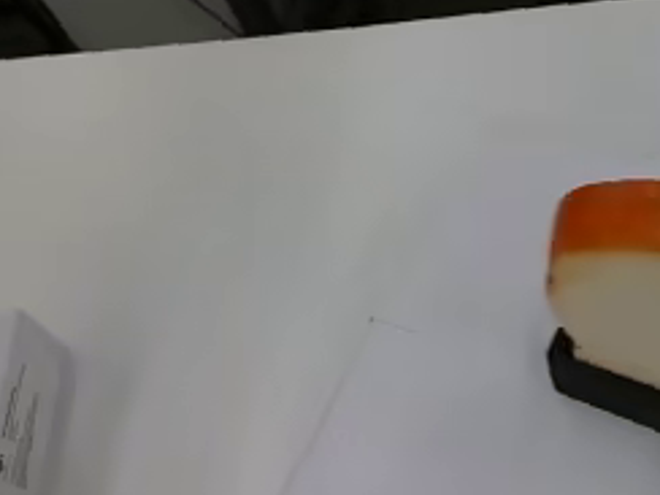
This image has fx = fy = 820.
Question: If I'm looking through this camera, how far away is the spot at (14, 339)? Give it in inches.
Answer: Approx. 19.6 inches

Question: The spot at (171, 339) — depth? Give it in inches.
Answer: Approx. 21.1 inches

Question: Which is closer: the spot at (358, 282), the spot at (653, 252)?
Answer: The spot at (653, 252)

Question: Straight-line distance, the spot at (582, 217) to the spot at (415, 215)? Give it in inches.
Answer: Approx. 11.6 inches

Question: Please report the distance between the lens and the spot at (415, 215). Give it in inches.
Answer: Approx. 21.1 inches

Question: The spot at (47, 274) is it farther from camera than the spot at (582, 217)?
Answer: Yes

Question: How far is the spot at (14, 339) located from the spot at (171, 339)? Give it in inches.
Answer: Approx. 3.8 inches

